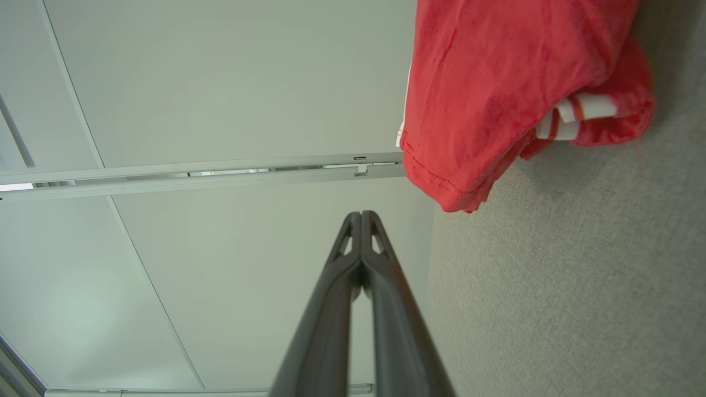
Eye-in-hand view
Find the distance between the point at column 64, row 306 and the camera.
A. 13 inches
B. 22 inches
B
I'd like to know which is nearer the camera: the point at column 267, row 284 or the point at column 494, row 165.
A. the point at column 494, row 165
B. the point at column 267, row 284
A
How much distance lies between the point at column 213, row 203 and the point at column 534, row 326, point to point?
A. 36 inches
B. 18 inches
B
